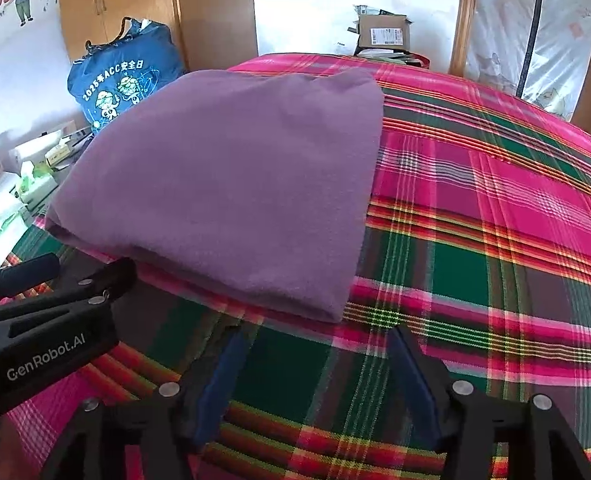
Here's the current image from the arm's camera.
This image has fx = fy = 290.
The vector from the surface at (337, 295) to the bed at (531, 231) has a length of 0.159 m.
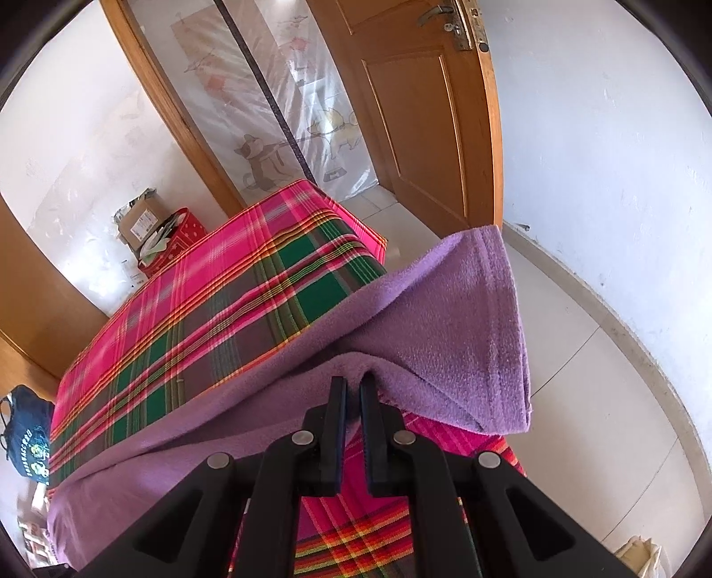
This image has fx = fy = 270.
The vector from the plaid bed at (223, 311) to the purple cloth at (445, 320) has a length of 0.201 m.
